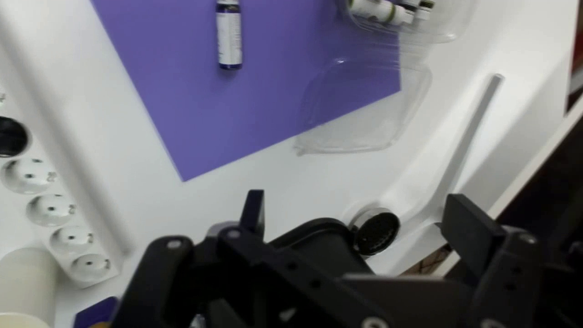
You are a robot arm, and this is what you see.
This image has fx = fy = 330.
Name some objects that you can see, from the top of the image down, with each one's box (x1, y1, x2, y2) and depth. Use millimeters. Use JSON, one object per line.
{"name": "purple paper sheet", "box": [93, 0, 400, 181], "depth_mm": 390}
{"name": "small labeled bottle", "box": [215, 0, 242, 70], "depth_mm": 340}
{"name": "clear plastic container", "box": [337, 0, 476, 44], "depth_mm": 467}
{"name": "clear plastic container", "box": [295, 46, 431, 154], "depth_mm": 470}
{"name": "white power strip", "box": [0, 88, 123, 288], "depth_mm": 365}
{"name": "white cylindrical cup", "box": [0, 248, 58, 328], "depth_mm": 334}

